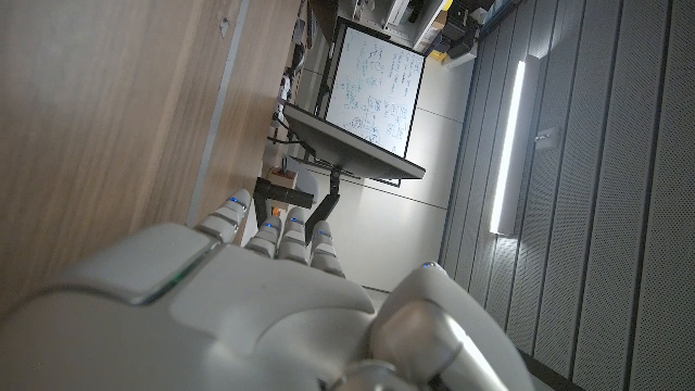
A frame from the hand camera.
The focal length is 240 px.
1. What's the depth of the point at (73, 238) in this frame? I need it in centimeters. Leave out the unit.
12.4
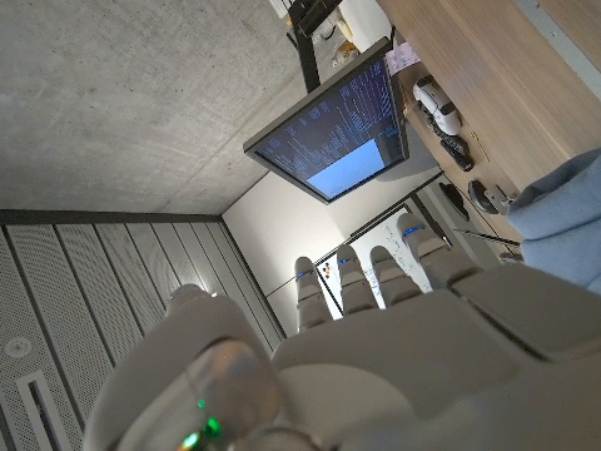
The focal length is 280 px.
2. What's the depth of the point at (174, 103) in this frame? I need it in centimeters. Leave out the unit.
132.1
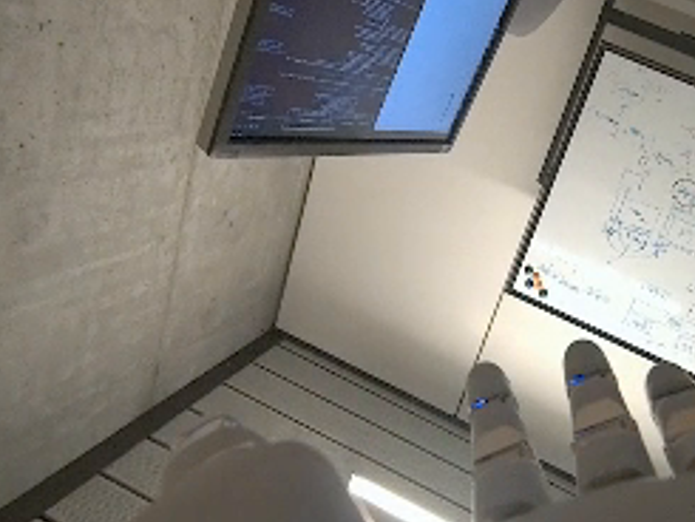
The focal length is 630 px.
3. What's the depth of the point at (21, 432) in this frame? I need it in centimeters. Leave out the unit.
167.6
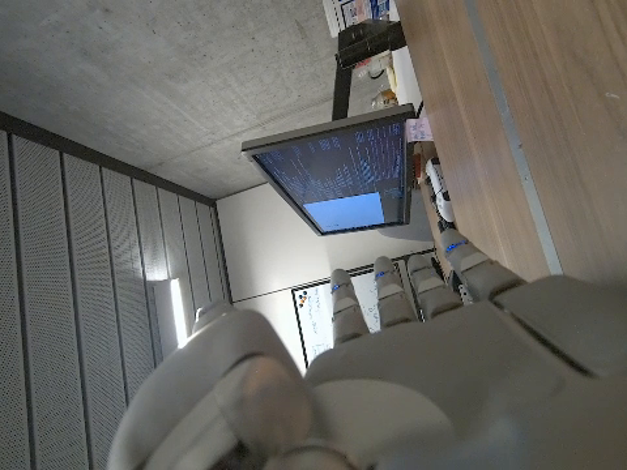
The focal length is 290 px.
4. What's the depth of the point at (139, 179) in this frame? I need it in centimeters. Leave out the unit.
193.9
